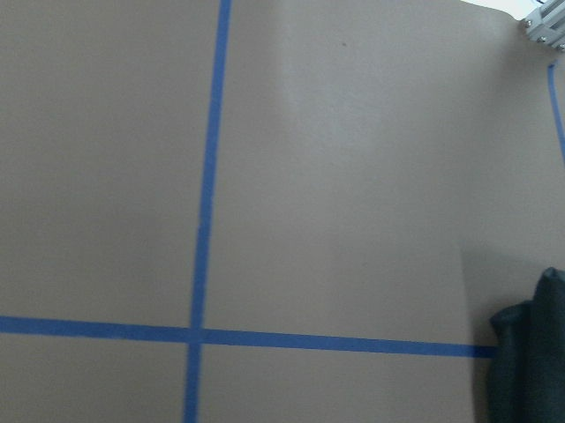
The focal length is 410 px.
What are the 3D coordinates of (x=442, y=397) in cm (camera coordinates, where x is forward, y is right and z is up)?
(32.1, 12.5, -14.4)

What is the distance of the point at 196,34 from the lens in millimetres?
376

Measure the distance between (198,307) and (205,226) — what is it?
0.203 ft

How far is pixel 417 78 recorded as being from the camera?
0.432m

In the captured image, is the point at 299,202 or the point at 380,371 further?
the point at 299,202

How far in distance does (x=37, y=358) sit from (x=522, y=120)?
1.648 ft

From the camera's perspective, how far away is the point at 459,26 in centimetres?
47.9

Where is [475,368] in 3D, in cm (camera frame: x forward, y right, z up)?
(33.5, 15.7, -12.7)

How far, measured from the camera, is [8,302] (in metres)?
0.266

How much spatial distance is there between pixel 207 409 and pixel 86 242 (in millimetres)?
143

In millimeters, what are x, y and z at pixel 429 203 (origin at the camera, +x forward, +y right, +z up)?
(379, 135, 10)

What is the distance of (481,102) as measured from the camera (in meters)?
0.446

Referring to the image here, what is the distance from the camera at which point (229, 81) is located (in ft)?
1.209

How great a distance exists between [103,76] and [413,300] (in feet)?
1.038

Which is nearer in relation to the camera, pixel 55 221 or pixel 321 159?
pixel 55 221

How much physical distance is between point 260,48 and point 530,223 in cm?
31.1

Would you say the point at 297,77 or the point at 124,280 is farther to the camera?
the point at 297,77

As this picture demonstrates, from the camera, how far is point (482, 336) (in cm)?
34.6

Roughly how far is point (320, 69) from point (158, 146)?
0.581 feet

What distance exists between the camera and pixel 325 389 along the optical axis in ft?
0.989

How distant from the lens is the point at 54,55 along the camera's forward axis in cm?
33.1

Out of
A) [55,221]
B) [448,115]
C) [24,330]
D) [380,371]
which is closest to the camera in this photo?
[24,330]

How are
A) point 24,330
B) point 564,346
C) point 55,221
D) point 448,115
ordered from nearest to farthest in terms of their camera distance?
1. point 24,330
2. point 55,221
3. point 564,346
4. point 448,115
